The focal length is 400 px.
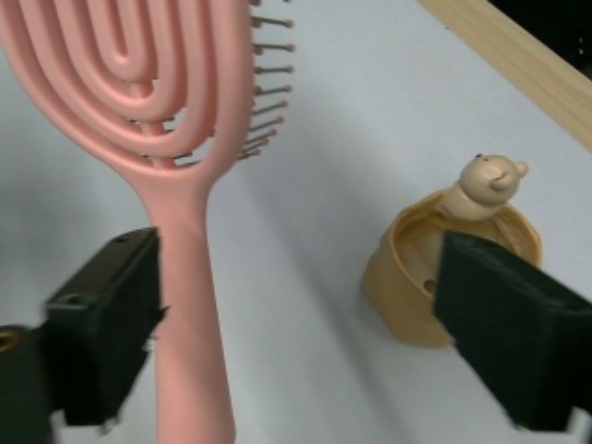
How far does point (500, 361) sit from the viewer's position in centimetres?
7.7

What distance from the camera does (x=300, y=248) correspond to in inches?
11.37

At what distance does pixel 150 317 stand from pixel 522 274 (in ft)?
0.235

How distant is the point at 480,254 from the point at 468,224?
0.175 m

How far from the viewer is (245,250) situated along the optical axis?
0.285 m

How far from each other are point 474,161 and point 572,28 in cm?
139.5

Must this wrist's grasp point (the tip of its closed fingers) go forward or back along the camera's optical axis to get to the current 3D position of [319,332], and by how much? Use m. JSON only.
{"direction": "forward", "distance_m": 0.148}

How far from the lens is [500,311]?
77 millimetres

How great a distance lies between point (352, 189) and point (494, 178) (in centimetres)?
12.6

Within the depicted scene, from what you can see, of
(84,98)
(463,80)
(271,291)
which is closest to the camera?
(84,98)

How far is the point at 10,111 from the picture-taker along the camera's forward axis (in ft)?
1.093

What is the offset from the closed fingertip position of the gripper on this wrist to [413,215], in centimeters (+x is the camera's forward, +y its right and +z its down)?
(11.4, 6.5, -1.0)

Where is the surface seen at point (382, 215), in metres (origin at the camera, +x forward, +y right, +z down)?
(0.307, 0.063, -0.005)

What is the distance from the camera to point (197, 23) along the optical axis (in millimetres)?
97

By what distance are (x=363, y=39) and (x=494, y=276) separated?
1.240 feet

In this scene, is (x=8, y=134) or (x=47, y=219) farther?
(x=8, y=134)

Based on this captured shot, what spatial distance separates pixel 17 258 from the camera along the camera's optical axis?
27.0cm

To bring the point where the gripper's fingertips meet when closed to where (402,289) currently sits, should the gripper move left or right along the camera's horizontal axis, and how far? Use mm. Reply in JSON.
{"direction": "right", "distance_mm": 55}

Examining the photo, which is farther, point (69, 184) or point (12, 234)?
point (69, 184)

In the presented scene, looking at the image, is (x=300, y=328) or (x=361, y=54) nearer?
(x=300, y=328)

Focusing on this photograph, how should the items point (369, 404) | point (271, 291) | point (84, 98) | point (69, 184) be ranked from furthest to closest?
point (69, 184)
point (271, 291)
point (369, 404)
point (84, 98)

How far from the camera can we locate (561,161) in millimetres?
342

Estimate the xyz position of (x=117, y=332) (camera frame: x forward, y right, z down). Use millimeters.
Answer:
(66, -30, 19)

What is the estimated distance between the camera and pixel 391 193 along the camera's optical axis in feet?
1.040

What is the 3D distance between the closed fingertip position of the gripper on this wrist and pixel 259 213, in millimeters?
190

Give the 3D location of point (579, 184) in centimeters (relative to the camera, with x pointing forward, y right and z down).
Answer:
(33.3, 22.0, -3.0)

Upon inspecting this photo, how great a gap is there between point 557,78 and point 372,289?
32.7 cm
